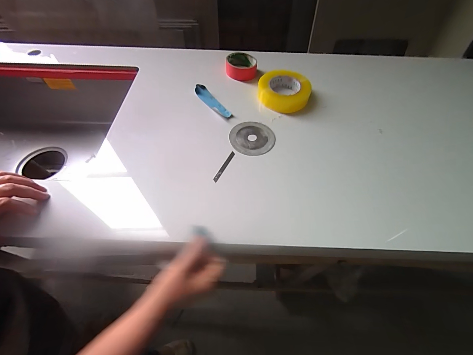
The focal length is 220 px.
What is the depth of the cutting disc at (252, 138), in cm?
48.5
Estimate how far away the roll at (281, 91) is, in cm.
55.9
